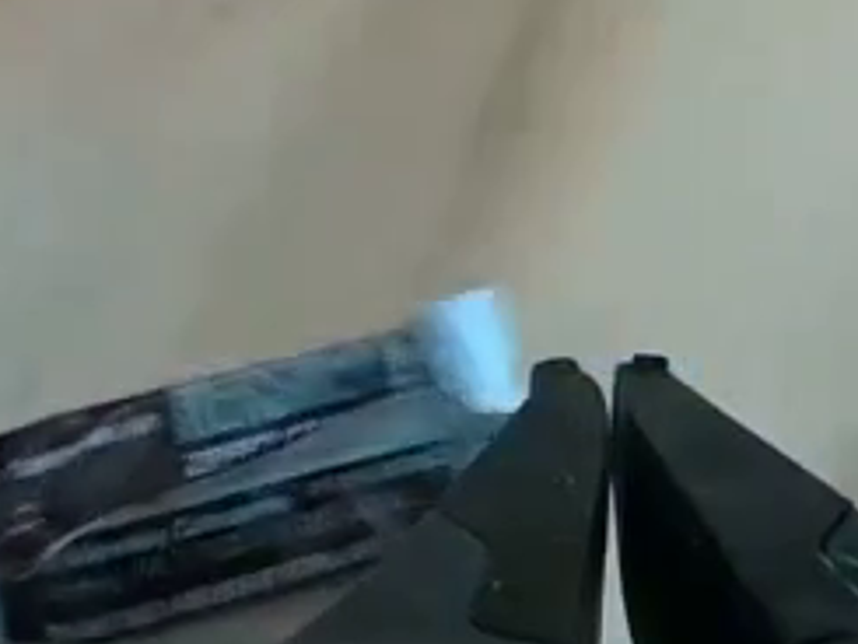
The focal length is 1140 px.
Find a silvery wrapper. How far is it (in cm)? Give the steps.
Position in the image: (187, 498)
Edge pixels: (183, 384), (246, 599)
Size in the image = √((246 − 183)² + (599 − 384)²) = 224 px
Physical size ≈ 2.7 cm
Depth = focal length × physical size ÷ size in the image = 1140 × 2.7 ÷ 224 = 13.7 cm
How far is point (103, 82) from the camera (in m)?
0.17
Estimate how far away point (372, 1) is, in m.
0.17
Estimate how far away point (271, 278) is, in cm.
15.6
